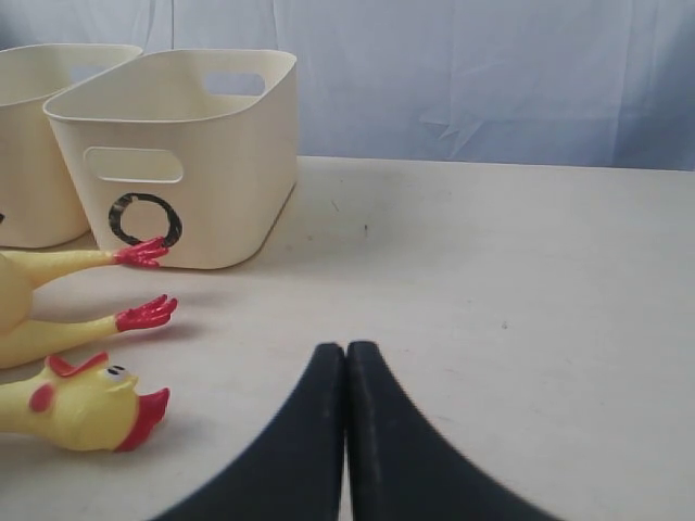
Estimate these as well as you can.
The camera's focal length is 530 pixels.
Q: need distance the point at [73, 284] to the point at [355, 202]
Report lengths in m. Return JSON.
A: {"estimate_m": 0.286}
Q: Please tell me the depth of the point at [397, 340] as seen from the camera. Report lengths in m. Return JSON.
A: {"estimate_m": 0.394}
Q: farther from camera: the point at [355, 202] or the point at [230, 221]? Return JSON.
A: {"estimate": "point at [355, 202]"}
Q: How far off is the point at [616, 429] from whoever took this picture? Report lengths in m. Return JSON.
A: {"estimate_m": 0.323}
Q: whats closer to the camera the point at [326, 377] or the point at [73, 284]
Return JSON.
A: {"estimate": "point at [326, 377]"}
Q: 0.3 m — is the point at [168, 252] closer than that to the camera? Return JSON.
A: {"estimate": false}
